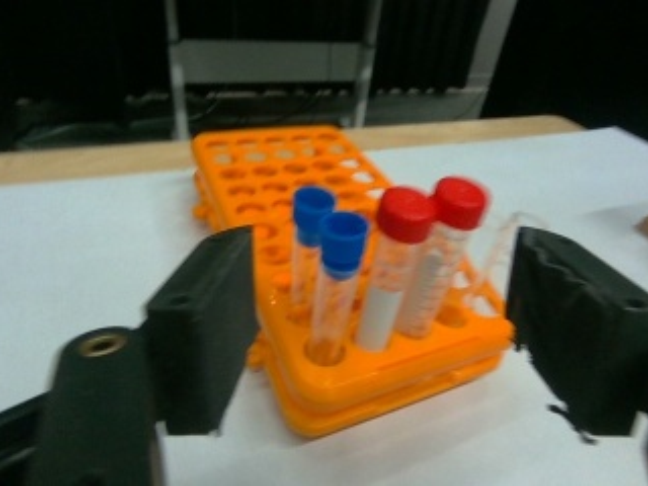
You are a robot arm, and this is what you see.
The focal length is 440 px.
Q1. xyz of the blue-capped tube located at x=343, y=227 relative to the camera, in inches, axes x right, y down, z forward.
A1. (0.0, -0.2, 5.9)

